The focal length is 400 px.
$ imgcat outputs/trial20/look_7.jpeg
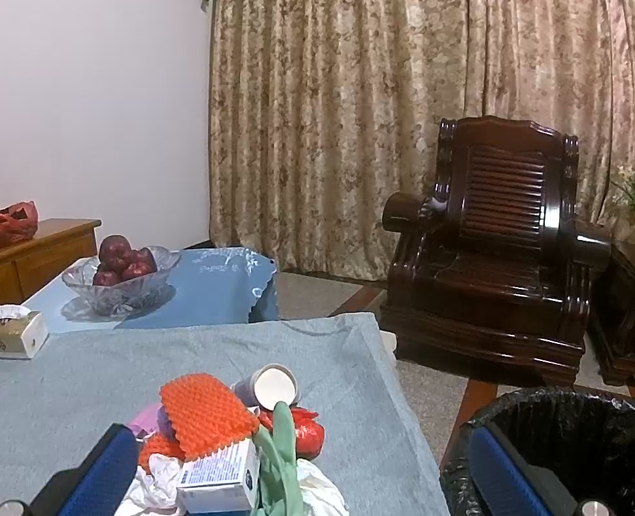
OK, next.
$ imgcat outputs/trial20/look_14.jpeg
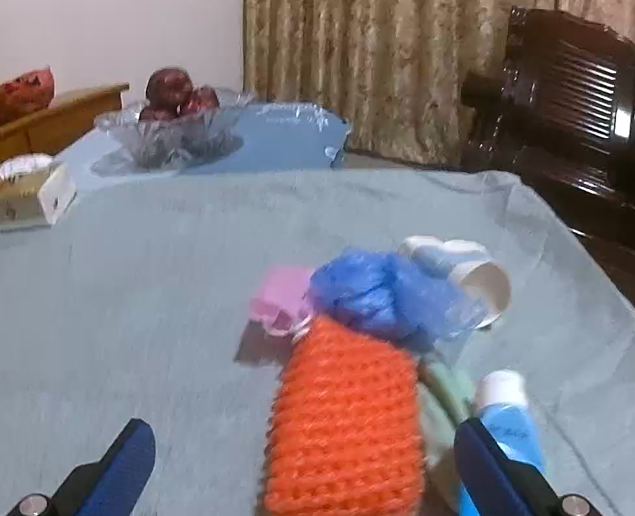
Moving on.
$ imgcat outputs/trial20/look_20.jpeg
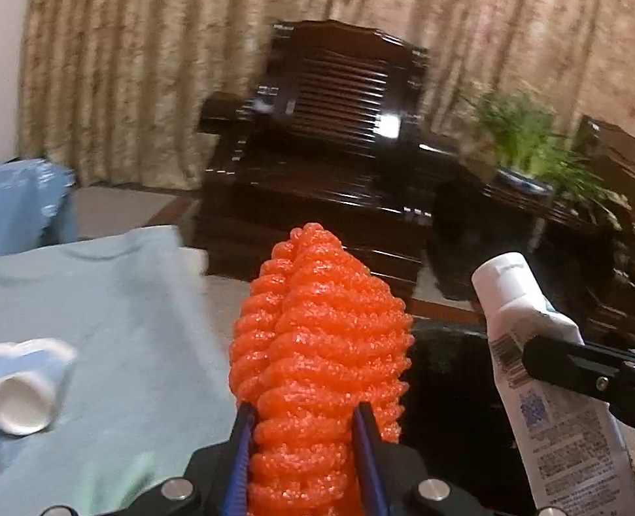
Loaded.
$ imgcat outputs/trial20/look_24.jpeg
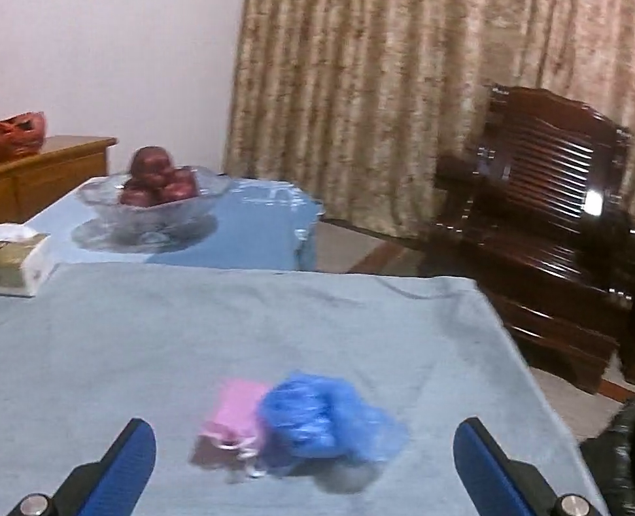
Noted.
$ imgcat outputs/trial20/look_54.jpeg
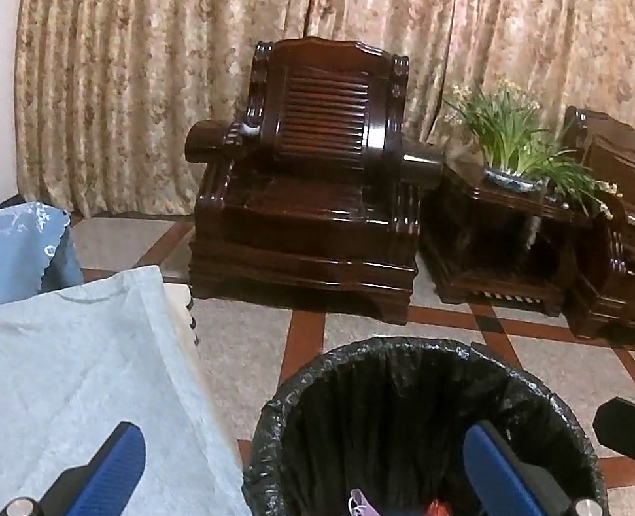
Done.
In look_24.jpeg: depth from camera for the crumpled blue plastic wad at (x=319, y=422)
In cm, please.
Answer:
25 cm
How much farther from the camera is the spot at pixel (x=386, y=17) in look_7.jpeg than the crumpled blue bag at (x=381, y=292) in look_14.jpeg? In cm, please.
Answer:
178 cm
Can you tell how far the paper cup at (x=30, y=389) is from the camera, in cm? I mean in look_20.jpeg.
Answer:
22 cm
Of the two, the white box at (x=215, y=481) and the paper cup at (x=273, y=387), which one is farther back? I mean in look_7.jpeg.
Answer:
the paper cup
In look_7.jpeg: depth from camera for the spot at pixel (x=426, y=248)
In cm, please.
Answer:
155 cm
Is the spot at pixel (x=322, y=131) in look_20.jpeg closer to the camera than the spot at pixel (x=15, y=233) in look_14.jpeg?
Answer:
no
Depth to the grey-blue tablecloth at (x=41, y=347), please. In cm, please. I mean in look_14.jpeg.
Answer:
26 cm
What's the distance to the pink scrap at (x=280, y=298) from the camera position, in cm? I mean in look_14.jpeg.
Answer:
23 cm
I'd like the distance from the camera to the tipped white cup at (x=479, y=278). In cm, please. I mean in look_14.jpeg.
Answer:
26 cm
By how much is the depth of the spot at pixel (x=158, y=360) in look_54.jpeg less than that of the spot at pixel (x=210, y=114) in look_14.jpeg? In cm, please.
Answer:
17 cm
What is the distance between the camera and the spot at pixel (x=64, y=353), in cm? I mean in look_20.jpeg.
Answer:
28 cm
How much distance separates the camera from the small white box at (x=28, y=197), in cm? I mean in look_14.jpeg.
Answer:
40 cm
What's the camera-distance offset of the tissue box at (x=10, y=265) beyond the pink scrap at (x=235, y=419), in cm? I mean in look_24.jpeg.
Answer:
16 cm
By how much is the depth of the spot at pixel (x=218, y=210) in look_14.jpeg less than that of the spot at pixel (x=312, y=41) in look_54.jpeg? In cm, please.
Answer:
126 cm
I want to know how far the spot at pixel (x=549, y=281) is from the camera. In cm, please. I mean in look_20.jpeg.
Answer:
167 cm
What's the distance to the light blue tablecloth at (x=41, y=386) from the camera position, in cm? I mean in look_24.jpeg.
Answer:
30 cm
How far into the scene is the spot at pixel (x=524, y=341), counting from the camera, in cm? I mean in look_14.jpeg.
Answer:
27 cm
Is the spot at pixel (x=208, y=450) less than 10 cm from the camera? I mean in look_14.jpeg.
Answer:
no
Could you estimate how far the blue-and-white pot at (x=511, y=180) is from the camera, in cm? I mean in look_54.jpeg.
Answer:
146 cm
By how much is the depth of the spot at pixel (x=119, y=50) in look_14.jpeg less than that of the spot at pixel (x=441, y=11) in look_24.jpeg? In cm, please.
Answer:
25 cm
